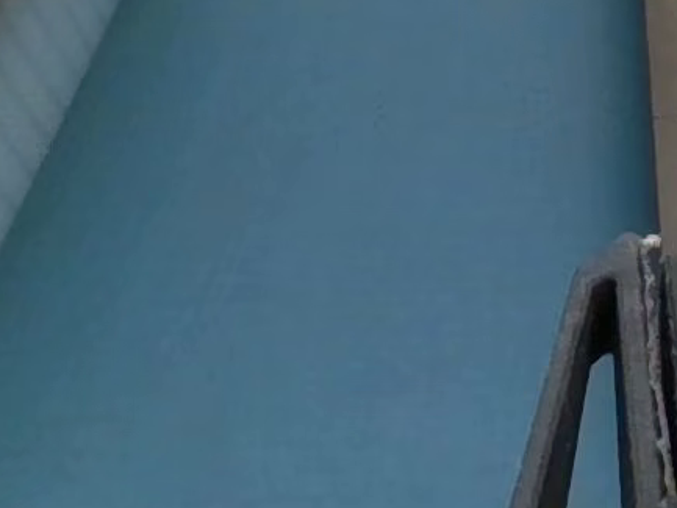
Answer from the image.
Query: Say the depth of point 265,193. Tell me briefly.
Result: The depth is 80.2 centimetres.
Query: what is distance of point 380,325 to the camera
Tell me briefly.
Result: I'd say 67.8 centimetres.
Query: distance from camera to point 291,388? Tell me briefly.
Result: Looks like 66.1 centimetres.
Query: Please give distance of point 249,53 from point 236,333. Tell me briefly.
Result: Somewhere around 32.7 centimetres.
Query: I need to know: is point 236,333 nearer the camera than point 249,53 is? Return a boolean.
Result: true
